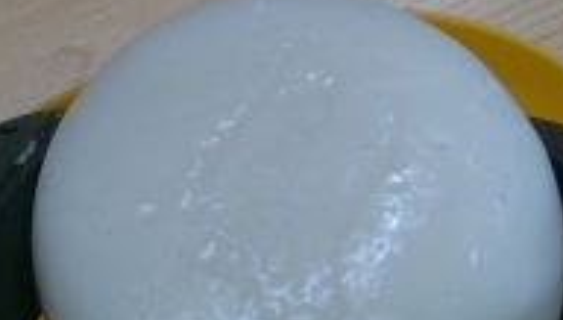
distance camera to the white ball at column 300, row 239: 7.0 cm
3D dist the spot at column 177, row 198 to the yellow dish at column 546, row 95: 6.5 cm
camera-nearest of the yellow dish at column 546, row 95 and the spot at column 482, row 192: the spot at column 482, row 192
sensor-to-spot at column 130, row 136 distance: 7.4 cm
